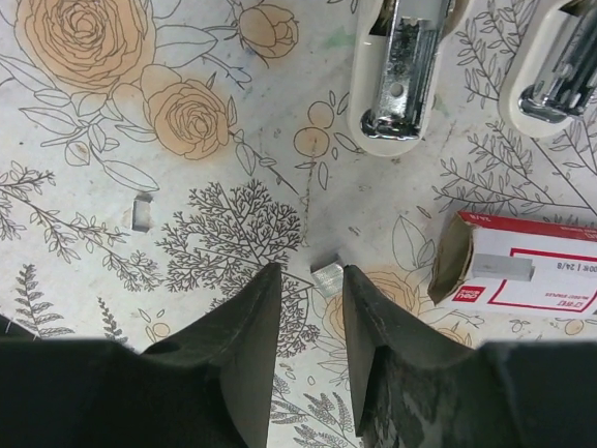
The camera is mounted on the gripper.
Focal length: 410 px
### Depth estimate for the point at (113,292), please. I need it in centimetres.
approximately 17 cm

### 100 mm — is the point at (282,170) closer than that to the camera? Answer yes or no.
no

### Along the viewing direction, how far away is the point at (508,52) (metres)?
approximately 0.13 m

